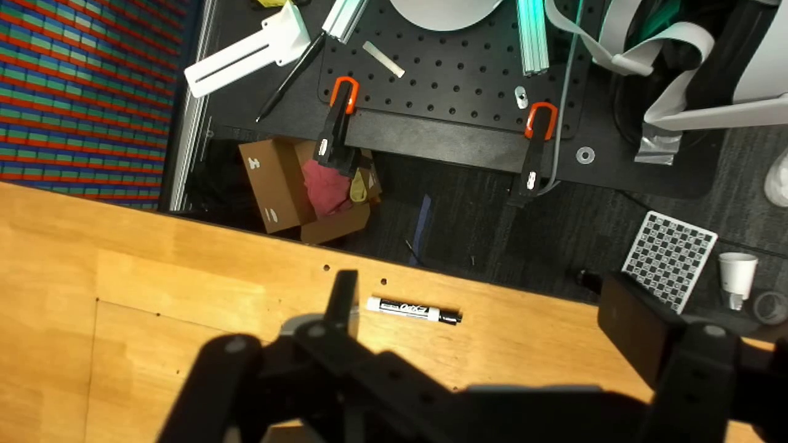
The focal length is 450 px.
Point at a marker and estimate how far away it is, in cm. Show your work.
Pixel: (378, 305)
Opposite edges: (367, 302), (461, 319)
Size in pixels = sqrt((461 - 367)^2 + (319 - 302)^2) = 96 px
Real size ≈ 12.4 cm
Depth = focal length * real size / size in pixels = 450 * 12.4 / 96 = 58.1 cm
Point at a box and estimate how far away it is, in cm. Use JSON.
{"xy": [277, 155], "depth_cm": 146.2}
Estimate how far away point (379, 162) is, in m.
1.60
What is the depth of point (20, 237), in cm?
70.0
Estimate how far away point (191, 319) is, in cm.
65.3
